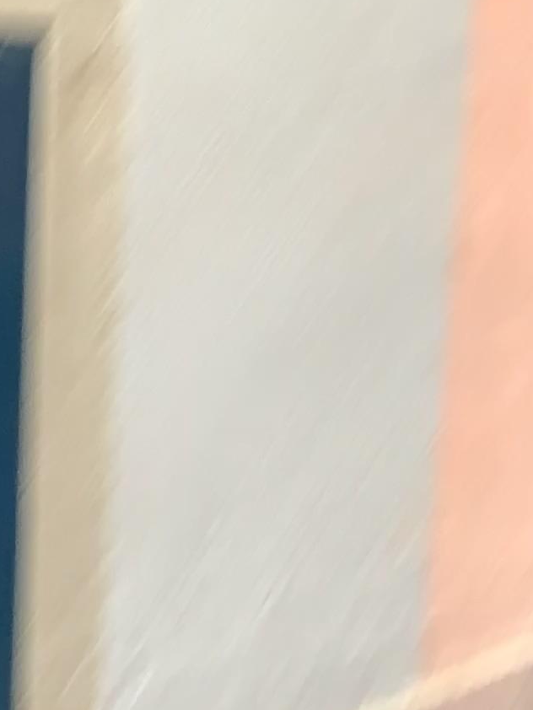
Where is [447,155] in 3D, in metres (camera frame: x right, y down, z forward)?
(0.24, -0.27, 1.83)

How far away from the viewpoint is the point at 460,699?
214cm

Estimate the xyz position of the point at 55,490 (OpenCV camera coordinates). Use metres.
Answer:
(-0.23, 0.15, 1.47)

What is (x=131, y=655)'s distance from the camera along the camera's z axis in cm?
161

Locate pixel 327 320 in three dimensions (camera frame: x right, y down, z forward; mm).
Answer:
(76, -45, 1730)

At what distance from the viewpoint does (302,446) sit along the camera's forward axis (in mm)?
1751

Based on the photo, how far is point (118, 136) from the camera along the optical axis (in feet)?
4.65

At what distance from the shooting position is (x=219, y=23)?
1.49 metres

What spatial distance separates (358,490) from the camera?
1.85m

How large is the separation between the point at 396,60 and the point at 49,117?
21.6 inches

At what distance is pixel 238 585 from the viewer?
5.65 ft

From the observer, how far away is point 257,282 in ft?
5.33

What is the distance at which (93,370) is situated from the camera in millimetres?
1470
